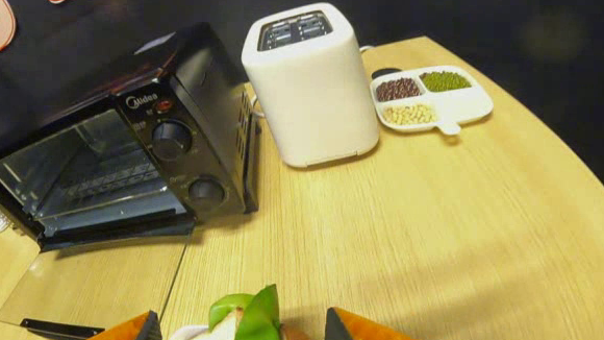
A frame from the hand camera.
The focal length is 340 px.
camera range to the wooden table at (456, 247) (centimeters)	27
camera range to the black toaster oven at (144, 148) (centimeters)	27
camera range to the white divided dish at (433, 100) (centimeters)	41
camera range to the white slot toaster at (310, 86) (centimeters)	32
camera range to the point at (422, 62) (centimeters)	55
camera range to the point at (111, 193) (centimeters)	40
